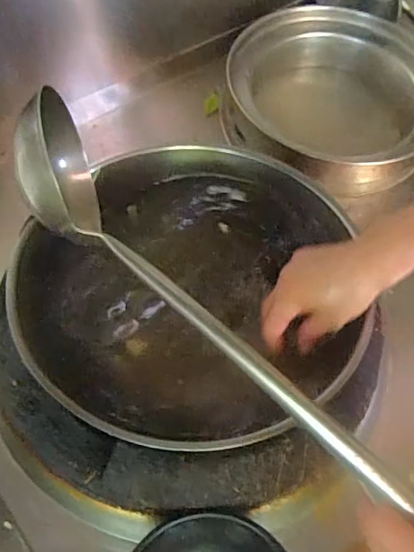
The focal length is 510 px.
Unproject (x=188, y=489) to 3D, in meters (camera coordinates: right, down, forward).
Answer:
(-0.016, 0.180, 0.418)

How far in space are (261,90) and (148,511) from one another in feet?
2.20

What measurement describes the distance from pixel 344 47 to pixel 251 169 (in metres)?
0.37

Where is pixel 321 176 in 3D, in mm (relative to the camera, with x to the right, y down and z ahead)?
(158, -136, 710)

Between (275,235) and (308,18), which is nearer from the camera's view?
(275,235)

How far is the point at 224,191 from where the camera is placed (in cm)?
57.7

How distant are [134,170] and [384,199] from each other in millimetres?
356

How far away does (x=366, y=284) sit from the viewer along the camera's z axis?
15.97 inches

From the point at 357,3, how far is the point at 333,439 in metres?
0.78

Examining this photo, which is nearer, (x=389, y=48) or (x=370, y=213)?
(x=370, y=213)

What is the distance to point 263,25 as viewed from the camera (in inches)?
30.59

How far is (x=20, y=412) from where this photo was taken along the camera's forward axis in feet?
1.49

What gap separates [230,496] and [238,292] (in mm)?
216

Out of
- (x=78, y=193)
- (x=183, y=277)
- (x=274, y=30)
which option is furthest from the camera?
(x=274, y=30)

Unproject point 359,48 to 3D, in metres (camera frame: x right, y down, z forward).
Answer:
(0.234, -0.348, 0.802)

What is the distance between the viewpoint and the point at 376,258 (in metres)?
0.40

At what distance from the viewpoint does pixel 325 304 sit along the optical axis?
42.4 centimetres

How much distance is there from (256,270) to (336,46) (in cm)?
44.4

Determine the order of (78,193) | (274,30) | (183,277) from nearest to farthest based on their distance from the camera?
(78,193) < (183,277) < (274,30)

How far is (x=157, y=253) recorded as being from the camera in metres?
0.56

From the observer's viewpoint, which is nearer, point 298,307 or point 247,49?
point 298,307

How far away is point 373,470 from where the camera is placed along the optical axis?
0.33m

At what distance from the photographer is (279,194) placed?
22.35 inches
